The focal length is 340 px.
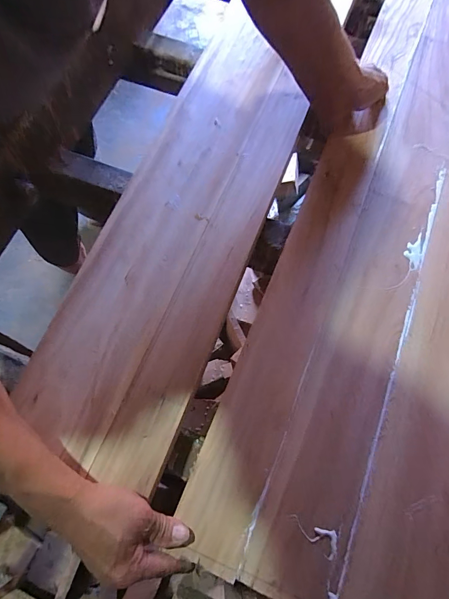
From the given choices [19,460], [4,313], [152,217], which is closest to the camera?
[19,460]

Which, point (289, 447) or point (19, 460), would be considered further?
point (289, 447)

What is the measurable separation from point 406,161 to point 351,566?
0.538 metres

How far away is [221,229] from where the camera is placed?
1.570 feet

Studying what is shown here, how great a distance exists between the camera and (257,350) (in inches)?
16.01

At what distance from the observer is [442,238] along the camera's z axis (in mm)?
496

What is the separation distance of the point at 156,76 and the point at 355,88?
1.380 feet

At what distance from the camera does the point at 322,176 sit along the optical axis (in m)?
0.515

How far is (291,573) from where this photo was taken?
1.036 ft

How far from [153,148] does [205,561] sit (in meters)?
0.537

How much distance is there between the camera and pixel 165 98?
4.884 ft

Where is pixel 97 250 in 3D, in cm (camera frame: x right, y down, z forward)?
(-17.1, -6.3, 45.6)

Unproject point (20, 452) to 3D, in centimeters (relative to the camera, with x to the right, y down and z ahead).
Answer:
(-18.2, 13.7, 27.9)

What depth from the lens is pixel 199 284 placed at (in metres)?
0.441

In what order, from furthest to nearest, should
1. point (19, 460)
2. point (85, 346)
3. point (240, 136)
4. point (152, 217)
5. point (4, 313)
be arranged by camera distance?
point (4, 313), point (240, 136), point (152, 217), point (85, 346), point (19, 460)

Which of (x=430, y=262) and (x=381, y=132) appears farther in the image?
(x=381, y=132)

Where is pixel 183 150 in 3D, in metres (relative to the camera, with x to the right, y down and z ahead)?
(-0.062, -0.214, 0.530)

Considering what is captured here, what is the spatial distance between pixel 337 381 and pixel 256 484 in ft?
0.488

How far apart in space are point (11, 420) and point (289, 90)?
0.600 m

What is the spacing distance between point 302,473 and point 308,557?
0.080 meters

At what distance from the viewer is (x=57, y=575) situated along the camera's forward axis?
30.40 inches

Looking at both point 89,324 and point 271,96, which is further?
point 271,96

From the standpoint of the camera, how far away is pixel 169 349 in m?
0.400
